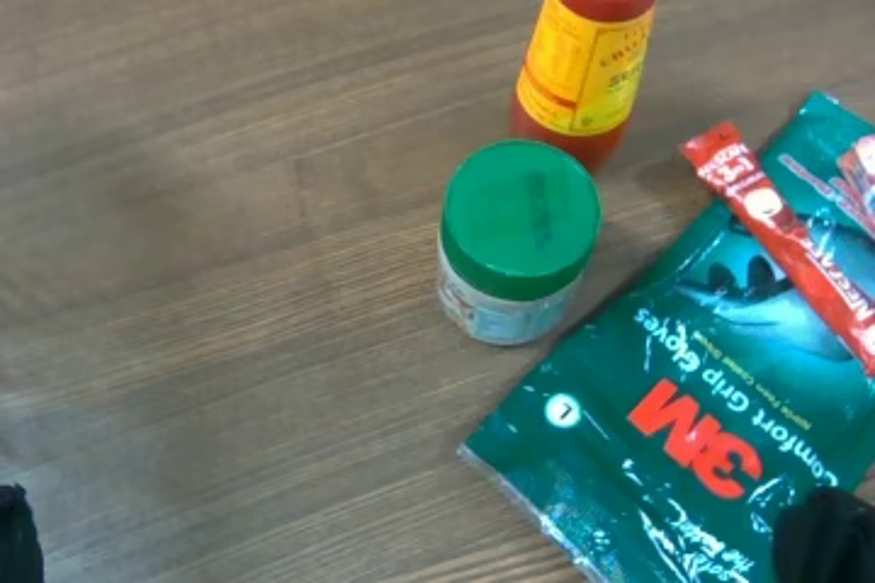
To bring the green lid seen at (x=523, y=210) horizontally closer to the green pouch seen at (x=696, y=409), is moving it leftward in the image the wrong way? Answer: yes
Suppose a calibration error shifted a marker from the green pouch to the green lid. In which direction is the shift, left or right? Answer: left
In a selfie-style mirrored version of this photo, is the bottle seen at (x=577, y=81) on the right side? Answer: no
